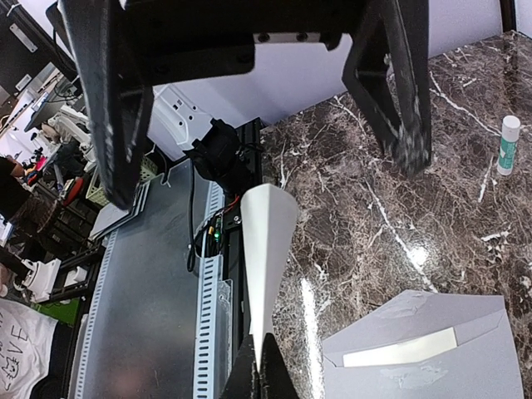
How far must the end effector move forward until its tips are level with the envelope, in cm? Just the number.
8.8
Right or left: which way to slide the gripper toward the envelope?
right
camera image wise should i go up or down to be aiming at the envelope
down
